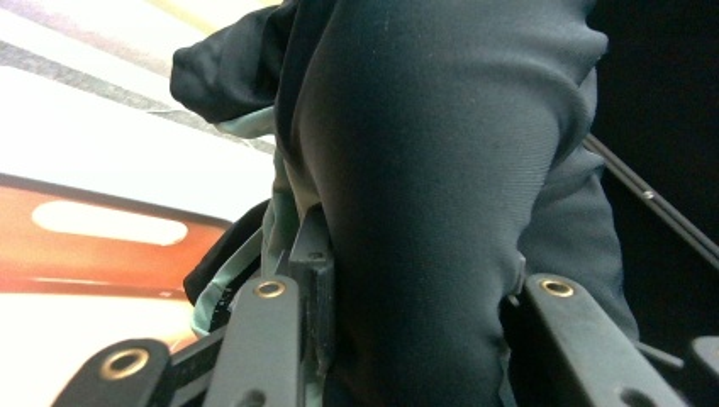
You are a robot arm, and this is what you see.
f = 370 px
- the black garment at <440, 170> depth value (millimetres): 68
- depth of the surface at <53, 360> (millimetres): 231
- Distance (the surface at <309, 126>, the black garment at <440, 170>) (millimetres): 29
- which farther the surface at <395, 175> or the surface at <55, 345>: surface at <55, 345>
- the surface at <341, 77> distance from viewpoint (millimetres): 70
- the surface at <433, 129> distance from lens (millimetres): 67
- viewer distance to the surface at <548, 22> (millimetres): 72
- depth reading for the surface at <309, 126> (millimetres): 78
